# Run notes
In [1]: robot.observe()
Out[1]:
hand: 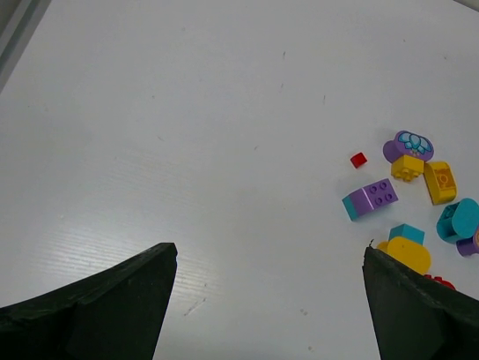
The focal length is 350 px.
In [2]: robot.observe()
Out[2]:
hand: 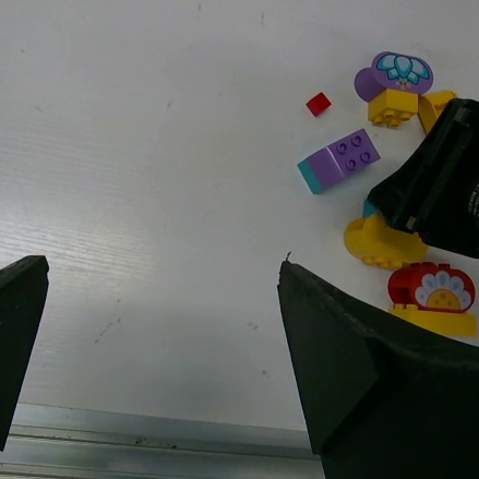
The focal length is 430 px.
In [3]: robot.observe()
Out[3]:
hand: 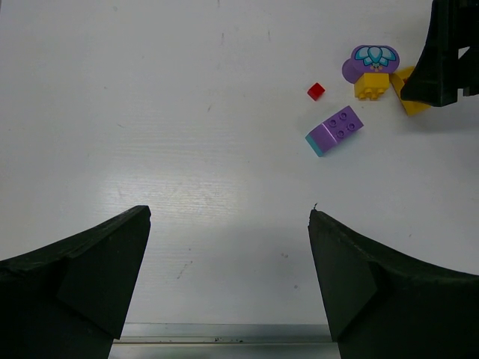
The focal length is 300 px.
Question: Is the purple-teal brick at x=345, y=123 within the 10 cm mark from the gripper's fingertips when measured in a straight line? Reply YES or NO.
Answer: NO

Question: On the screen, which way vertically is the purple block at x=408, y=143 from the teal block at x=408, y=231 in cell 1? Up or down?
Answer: up

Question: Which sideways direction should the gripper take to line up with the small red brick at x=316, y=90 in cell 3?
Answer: right

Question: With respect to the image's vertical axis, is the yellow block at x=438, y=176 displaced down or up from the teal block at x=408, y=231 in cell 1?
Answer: up

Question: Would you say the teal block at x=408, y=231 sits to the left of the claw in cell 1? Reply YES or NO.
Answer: NO

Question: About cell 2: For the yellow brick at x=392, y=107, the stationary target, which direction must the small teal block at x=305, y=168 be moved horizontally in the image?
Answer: right

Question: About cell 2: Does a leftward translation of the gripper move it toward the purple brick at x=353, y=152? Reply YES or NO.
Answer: NO

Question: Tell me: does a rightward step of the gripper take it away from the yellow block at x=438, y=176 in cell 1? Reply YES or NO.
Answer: NO

